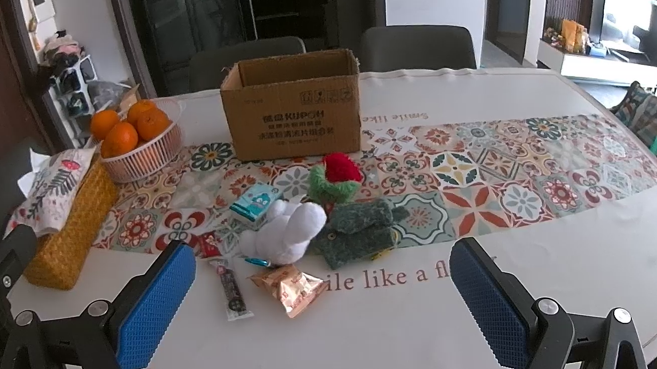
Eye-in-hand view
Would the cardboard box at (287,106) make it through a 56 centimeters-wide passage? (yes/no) yes
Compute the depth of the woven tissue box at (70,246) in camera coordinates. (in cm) 36.4 centimeters
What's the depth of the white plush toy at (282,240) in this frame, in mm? 338 millimeters
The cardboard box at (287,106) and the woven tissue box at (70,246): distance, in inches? 17.5 inches
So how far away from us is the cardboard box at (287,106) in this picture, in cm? 50.3 centimeters
